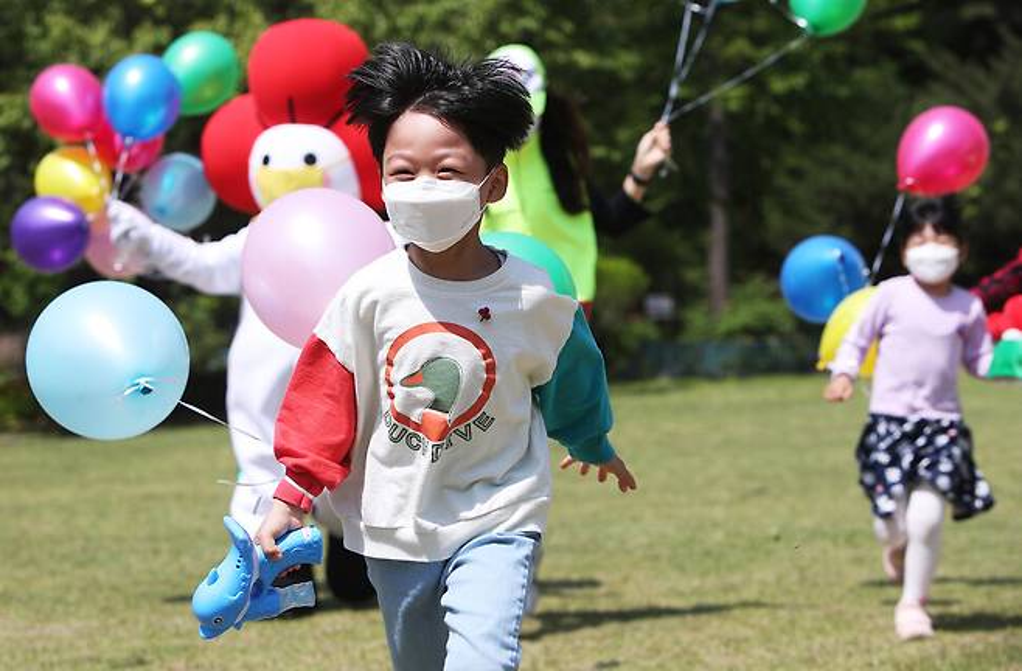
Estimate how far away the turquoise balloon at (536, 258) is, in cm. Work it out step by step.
Edges: (482, 233), (577, 298)
Actual size ≈ 32.5 cm
Size in the image = √((577 − 482)² + (298 − 233)²) = 115 px
Focal length ≈ 3230 px
Depth = focal length × actual size / size in the image = 3230 × 32.5 / 115 = 912.8 cm
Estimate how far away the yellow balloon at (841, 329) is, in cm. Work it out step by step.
Edges: (875, 286), (862, 376)
Actual size ≈ 37.4 cm
Size in the image = √((875 − 862)² + (376 − 286)²) = 91 px
Depth = focal length × actual size / size in the image = 3230 × 37.4 / 91 = 1327.5 cm
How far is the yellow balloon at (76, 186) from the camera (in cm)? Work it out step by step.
Edges: (37, 164), (110, 195)
Actual size ≈ 33.7 cm
Size in the image = √((110 − 37)² + (195 − 164)²) = 79 px
Depth = focal length × actual size / size in the image = 3230 × 33.7 / 79 = 1377.9 cm
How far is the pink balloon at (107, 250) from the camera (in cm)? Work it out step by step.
Edges: (97, 216), (137, 276)
Actual size ≈ 29.6 cm
Size in the image = √((137 − 97)² + (276 − 216)²) = 72 px
Depth = focal length × actual size / size in the image = 3230 × 29.6 / 72 = 1327.9 cm
